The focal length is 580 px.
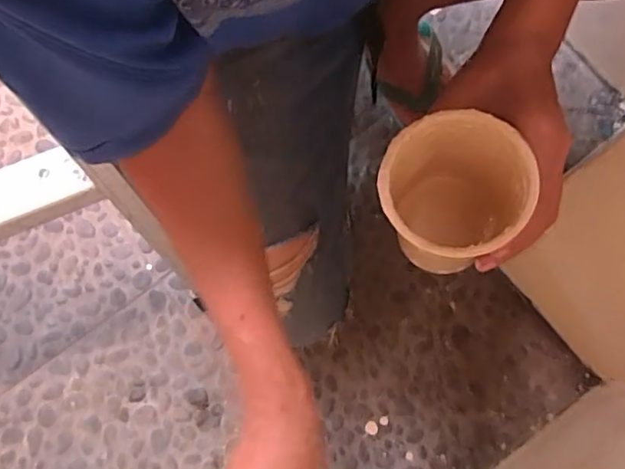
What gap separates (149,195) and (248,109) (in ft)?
0.499

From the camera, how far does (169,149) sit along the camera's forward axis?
0.392 m

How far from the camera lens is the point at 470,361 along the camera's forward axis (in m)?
0.665

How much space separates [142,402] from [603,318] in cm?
50.8

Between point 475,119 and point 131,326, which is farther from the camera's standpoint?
point 131,326

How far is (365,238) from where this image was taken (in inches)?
27.82

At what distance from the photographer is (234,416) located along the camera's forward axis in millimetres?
660

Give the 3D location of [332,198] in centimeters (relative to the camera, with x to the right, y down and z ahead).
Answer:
(2.0, -3.5, 56.7)

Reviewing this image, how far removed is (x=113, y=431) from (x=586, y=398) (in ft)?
1.759

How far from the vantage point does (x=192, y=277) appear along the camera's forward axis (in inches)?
15.57

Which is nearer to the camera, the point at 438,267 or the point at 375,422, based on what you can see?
the point at 438,267

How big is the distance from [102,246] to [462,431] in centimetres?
49.0

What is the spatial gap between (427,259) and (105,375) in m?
0.454

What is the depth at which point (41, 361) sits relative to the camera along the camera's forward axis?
0.688m

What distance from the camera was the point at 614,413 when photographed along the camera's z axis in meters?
0.545

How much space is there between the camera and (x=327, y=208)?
565mm

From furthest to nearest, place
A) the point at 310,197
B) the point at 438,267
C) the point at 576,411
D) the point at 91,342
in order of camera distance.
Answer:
the point at 91,342, the point at 576,411, the point at 310,197, the point at 438,267

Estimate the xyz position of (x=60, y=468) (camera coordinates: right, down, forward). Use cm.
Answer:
(-28.8, 26.8, 65.5)

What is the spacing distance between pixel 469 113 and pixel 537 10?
0.097m

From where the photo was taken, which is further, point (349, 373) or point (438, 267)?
point (349, 373)

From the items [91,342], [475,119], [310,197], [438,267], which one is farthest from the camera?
[91,342]

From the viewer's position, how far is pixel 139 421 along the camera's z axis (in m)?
0.668

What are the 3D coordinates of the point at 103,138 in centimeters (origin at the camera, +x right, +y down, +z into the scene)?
(-13.0, -6.0, 35.8)
